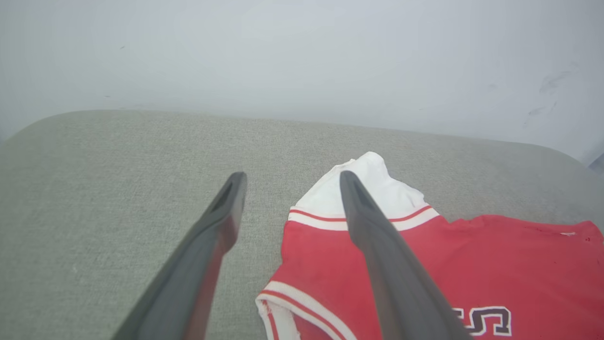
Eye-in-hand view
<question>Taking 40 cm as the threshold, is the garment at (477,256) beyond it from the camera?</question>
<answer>No.</answer>
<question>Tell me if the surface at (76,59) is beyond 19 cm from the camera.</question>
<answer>Yes.</answer>
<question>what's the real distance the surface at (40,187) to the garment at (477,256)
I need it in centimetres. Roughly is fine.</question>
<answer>~48 cm</answer>
